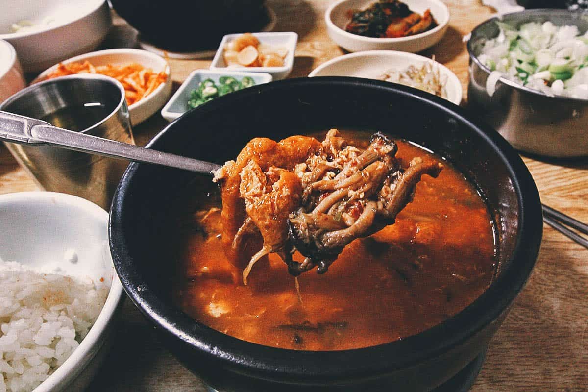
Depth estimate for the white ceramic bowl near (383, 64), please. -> ~476 millimetres
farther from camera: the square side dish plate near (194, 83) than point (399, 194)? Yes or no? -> yes
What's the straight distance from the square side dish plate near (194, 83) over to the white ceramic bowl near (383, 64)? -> ~139 millimetres
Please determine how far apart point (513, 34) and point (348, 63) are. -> ~115 millimetres
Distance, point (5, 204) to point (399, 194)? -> ~200 millimetres
